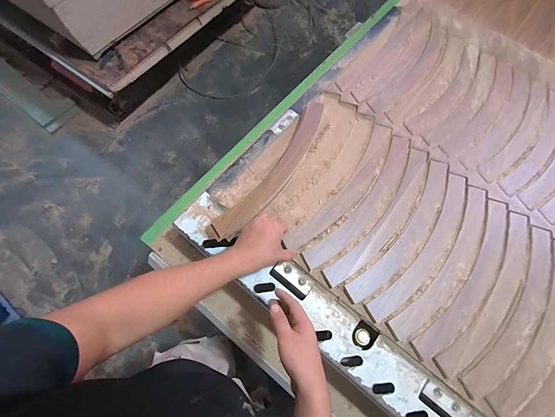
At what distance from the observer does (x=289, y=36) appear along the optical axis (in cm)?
209.4

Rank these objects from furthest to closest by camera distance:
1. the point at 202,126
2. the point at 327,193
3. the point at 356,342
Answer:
the point at 202,126
the point at 327,193
the point at 356,342

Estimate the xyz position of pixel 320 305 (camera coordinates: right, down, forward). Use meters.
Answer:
(0.096, 0.218, 0.639)

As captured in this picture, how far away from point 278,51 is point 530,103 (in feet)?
5.352

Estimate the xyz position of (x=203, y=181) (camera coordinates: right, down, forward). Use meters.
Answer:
(-0.222, -0.080, 0.852)

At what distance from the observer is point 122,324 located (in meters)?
0.394

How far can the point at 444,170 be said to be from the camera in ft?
2.490

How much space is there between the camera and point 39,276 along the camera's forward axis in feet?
4.762

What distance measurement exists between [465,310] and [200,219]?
2.104 feet

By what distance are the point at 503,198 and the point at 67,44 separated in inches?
75.80

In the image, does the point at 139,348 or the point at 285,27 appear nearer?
the point at 139,348

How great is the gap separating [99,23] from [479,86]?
154.1 centimetres

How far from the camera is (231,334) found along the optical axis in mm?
733

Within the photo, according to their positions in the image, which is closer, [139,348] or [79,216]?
[139,348]

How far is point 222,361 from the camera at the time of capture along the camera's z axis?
0.673m

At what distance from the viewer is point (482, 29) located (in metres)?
0.950

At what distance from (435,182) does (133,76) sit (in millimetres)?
1420

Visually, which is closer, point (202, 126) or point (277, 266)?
point (277, 266)

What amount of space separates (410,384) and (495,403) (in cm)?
16.5

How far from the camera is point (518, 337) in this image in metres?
0.616

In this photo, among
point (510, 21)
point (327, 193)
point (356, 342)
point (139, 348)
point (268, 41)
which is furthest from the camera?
point (268, 41)

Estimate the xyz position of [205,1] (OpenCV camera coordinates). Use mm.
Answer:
(-394, -1133, 1559)

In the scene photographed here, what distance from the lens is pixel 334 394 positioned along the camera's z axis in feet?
2.288
